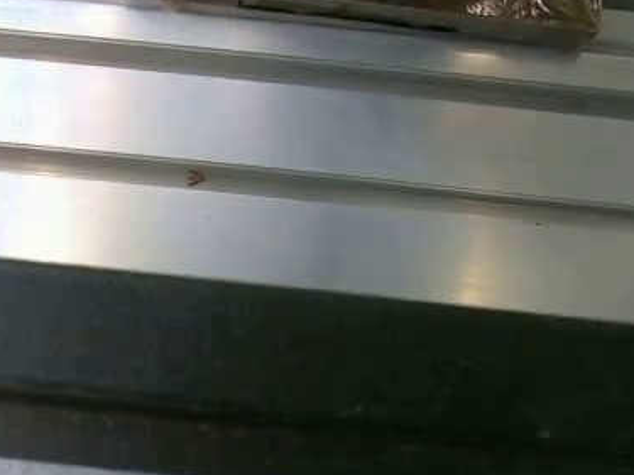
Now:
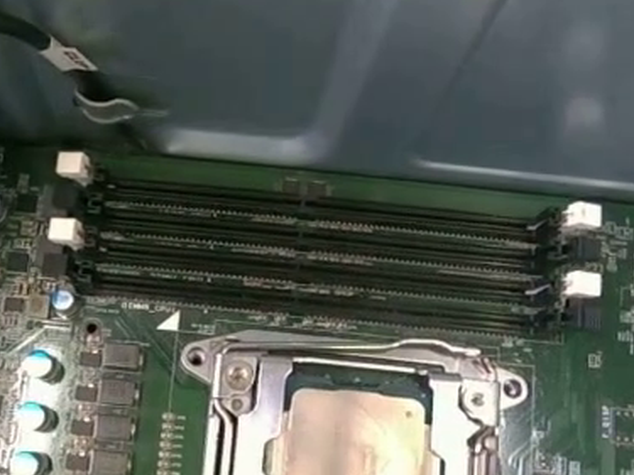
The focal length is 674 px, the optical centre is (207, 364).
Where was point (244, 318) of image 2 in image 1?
out of view
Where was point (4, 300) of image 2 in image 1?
out of view
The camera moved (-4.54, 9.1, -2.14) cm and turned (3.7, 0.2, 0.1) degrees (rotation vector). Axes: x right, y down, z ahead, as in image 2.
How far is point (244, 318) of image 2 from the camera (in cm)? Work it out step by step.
Same point in image 1: out of view, so can't triangulate
Depth ≈ 20.1 cm
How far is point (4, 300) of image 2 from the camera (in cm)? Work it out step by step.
Same point in image 1: out of view, so can't triangulate
Depth ≈ 20.2 cm
